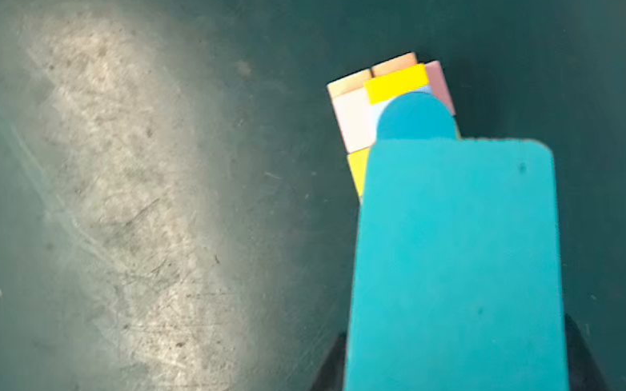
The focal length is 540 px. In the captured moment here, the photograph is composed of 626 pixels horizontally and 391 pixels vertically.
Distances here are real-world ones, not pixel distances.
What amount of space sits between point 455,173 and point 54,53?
322 mm

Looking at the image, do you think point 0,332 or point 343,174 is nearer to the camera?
point 343,174

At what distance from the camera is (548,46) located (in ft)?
0.954

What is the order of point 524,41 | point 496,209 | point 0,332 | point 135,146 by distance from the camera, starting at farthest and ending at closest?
1. point 0,332
2. point 135,146
3. point 524,41
4. point 496,209

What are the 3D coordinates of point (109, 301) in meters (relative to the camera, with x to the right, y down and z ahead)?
(-0.107, 0.049, 0.356)

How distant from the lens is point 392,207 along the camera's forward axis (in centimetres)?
7.7

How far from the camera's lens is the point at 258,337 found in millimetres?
345

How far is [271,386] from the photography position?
1.139ft

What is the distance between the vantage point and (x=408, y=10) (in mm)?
302

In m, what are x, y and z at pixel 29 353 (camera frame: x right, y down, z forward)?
(-0.147, 0.073, 0.367)

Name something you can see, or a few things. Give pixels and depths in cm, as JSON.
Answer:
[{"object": "dark green mat", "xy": [106, 139], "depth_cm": 34.3}]

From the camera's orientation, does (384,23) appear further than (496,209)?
Yes

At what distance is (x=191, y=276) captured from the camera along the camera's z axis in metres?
0.346

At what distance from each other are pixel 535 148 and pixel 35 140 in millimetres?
334

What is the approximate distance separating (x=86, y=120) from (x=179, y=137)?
54mm

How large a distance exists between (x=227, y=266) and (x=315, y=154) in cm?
7.6

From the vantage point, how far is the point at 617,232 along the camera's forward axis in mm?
301

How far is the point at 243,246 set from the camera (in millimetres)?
339
